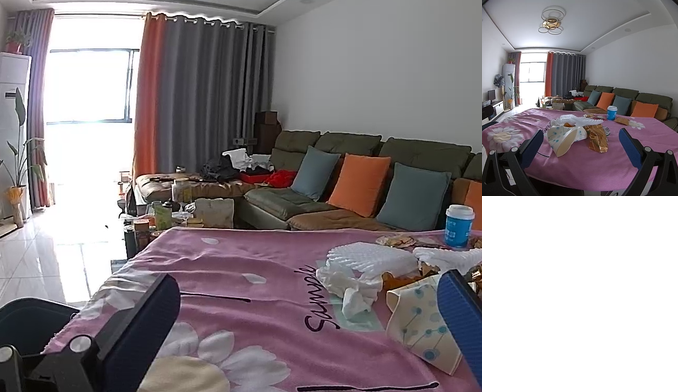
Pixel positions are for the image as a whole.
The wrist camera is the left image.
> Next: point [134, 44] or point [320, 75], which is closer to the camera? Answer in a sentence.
Point [320, 75] is nearer the lens.
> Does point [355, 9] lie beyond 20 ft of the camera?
No.
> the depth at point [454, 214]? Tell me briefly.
Roughly 1.6 ft.
